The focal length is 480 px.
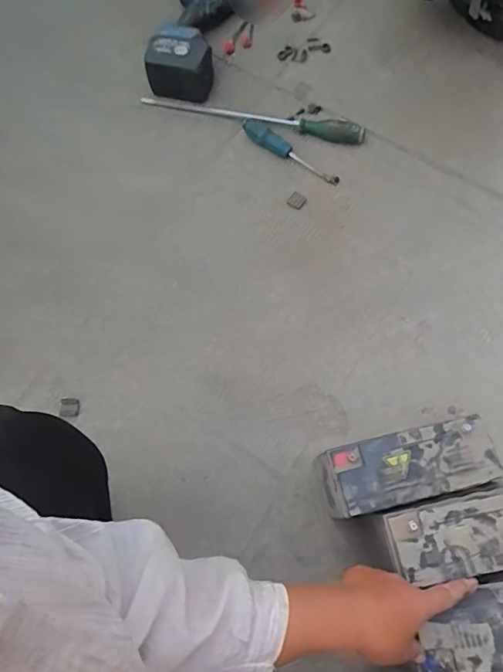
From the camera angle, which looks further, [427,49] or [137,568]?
[427,49]

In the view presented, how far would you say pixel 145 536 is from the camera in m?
0.38

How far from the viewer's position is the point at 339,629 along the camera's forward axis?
0.41 meters

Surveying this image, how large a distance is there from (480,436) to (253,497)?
0.32 m

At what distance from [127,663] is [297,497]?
0.47m

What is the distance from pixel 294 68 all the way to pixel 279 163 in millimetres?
242

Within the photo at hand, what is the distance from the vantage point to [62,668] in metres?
0.21

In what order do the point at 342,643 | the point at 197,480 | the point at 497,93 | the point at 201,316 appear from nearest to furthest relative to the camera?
the point at 342,643 → the point at 197,480 → the point at 201,316 → the point at 497,93

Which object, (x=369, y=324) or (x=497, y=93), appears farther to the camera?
(x=497, y=93)

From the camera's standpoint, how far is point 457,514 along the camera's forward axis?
51.3 cm

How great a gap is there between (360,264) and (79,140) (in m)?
0.61

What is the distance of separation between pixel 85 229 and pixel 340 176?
47.3cm

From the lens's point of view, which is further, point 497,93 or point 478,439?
point 497,93

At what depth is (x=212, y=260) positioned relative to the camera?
80.2cm

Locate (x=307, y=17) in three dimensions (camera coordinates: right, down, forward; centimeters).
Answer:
(11.7, -66.5, 101.0)

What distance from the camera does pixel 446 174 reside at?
85.9cm

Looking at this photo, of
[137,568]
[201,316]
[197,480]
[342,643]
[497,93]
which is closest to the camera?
[137,568]

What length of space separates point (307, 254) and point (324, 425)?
11.33 inches

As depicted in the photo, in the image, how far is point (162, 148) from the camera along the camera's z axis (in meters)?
0.97

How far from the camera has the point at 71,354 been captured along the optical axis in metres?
0.76

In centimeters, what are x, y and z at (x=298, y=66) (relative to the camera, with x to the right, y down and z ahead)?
(9.3, -52.8, 94.6)

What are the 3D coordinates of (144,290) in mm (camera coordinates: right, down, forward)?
(-174, -75, 787)

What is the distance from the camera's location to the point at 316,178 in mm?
853
